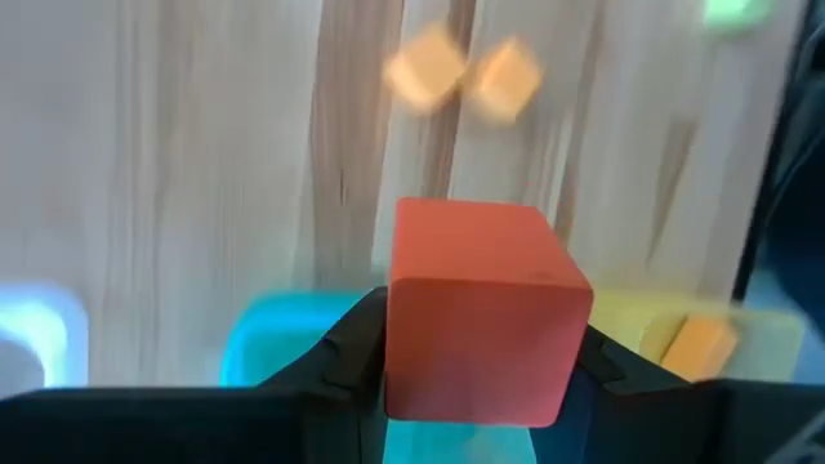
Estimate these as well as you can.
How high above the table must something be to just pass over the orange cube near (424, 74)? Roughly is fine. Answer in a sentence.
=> The top of the orange cube near (424, 74) is 1 inch above the table.
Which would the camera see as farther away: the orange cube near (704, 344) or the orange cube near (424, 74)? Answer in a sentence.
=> Out of the orange cube near (704, 344) and the orange cube near (424, 74), the one further from the camera is the orange cube near (704, 344).
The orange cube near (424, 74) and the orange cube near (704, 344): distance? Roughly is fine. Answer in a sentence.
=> distance from the orange cube near (424, 74) to the orange cube near (704, 344) is roughly 13 inches
